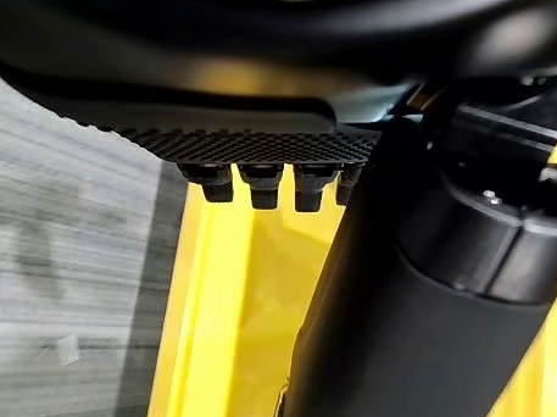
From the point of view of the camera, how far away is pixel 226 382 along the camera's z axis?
489 mm

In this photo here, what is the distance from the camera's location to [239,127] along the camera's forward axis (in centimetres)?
7.3

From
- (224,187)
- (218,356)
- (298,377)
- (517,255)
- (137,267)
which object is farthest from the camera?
(137,267)

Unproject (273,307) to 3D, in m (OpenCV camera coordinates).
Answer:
(-0.007, 0.153, 0.557)

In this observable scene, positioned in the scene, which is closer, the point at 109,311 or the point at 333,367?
the point at 333,367

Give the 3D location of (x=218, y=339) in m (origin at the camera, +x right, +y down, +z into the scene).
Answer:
(-0.080, 0.177, 0.487)

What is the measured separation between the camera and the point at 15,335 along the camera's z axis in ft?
1.627

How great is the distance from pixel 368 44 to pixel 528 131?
2.6 cm

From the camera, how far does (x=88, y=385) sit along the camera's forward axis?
1.791 feet

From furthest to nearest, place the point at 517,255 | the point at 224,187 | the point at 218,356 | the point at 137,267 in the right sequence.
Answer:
the point at 137,267
the point at 218,356
the point at 224,187
the point at 517,255

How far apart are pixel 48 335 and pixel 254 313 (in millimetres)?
290

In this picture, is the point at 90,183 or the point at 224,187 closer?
the point at 224,187

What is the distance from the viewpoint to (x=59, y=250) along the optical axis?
21.15 inches

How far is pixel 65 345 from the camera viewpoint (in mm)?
531

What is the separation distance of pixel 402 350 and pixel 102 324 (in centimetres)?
60.7

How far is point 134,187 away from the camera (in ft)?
2.016

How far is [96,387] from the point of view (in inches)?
21.79

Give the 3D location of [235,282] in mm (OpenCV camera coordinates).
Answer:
(-60, 105, 517)

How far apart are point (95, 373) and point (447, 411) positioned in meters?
0.620

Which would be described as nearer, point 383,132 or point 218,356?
point 383,132

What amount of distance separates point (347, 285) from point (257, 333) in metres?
0.504

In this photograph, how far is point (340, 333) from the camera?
62 mm

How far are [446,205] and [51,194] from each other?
0.596 metres
